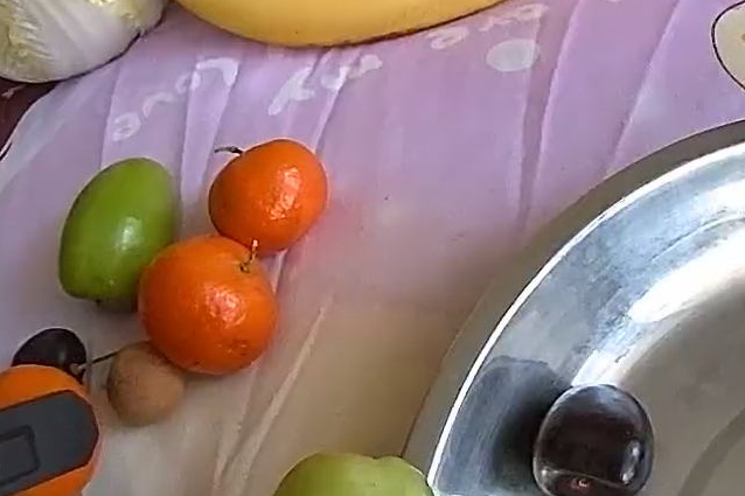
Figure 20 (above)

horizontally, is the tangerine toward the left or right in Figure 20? left
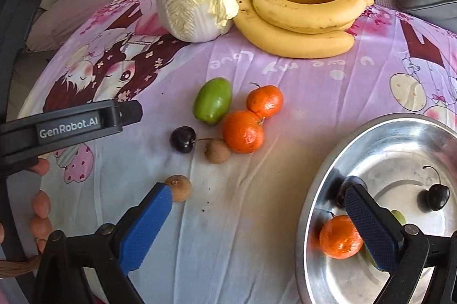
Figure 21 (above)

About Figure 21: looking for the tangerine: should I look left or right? right
